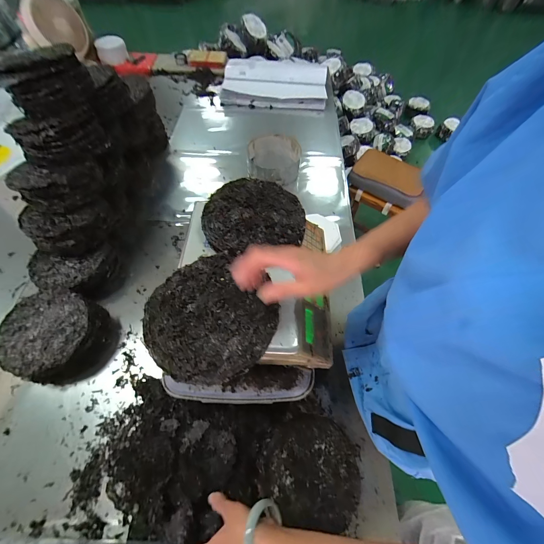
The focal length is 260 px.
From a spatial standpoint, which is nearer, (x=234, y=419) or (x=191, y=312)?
(x=191, y=312)

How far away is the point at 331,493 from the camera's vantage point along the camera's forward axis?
52.4cm

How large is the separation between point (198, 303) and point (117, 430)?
42.3 centimetres

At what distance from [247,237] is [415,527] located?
0.856 metres

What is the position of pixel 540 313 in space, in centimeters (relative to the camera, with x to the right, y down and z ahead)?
(17.4, 2.7, 17.2)

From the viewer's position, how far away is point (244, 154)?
1.066m

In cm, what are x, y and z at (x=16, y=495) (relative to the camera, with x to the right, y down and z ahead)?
(-51.8, 45.4, 53.6)

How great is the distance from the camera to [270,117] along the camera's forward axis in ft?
4.212

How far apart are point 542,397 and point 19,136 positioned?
0.983m

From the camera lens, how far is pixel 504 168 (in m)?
0.214

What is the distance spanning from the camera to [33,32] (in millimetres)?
1111

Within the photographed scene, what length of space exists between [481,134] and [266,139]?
92.1 centimetres

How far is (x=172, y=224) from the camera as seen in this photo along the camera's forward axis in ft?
2.971

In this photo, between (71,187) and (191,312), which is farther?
(71,187)

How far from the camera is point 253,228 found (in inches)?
20.21

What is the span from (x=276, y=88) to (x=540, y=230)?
145.9cm

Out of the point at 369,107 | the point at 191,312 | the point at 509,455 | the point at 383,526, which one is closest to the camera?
the point at 509,455

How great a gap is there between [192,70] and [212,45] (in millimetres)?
707

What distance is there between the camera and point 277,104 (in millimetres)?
1291

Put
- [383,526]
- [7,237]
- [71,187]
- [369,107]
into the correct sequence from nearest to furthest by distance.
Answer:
[383,526], [71,187], [7,237], [369,107]

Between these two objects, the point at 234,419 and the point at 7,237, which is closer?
the point at 234,419

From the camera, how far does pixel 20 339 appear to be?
601 millimetres

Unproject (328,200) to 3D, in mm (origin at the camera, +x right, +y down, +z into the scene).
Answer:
(210, -269, 991)
